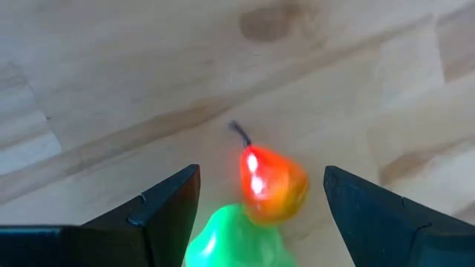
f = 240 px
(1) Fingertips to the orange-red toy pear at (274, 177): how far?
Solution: 0.9cm from the fingertips.
